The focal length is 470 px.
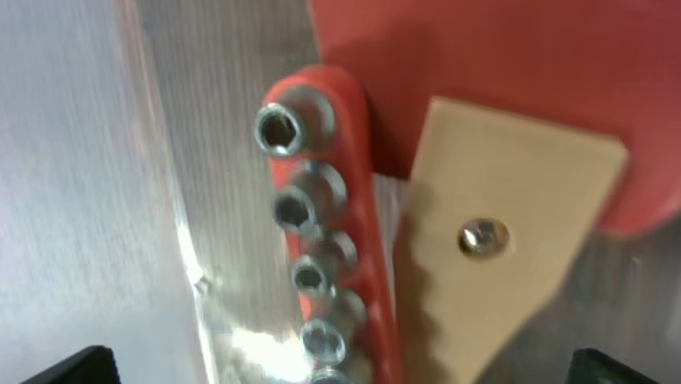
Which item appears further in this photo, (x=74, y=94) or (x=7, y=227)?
(x=7, y=227)

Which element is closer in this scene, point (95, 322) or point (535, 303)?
point (535, 303)

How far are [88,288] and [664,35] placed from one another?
7.03 inches

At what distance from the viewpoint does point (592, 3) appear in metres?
0.07

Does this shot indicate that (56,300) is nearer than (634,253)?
No

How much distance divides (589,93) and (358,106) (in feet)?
0.13

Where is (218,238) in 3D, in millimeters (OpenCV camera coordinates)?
(-38, 15, 144)

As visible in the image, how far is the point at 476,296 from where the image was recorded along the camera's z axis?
94 mm

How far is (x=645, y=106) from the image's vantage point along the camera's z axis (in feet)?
0.25

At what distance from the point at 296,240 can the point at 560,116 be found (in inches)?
2.08

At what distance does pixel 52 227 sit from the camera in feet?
0.53

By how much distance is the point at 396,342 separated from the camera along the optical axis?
3.96 inches

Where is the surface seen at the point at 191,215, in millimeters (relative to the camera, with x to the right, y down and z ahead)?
(-46, 7, 144)

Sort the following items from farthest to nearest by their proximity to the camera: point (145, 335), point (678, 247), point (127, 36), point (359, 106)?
point (145, 335) > point (127, 36) > point (678, 247) > point (359, 106)

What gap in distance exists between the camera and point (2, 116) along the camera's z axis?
15.4cm

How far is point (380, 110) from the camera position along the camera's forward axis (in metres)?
0.09

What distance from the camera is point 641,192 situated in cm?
8.2

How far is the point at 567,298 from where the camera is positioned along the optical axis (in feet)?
0.40

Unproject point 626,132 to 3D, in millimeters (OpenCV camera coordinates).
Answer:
(48, -10, 78)

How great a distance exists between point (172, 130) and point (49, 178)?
5.3 cm

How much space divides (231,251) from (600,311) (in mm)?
104

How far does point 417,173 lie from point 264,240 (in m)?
0.07

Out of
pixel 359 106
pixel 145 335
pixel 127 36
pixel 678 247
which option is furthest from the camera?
pixel 145 335
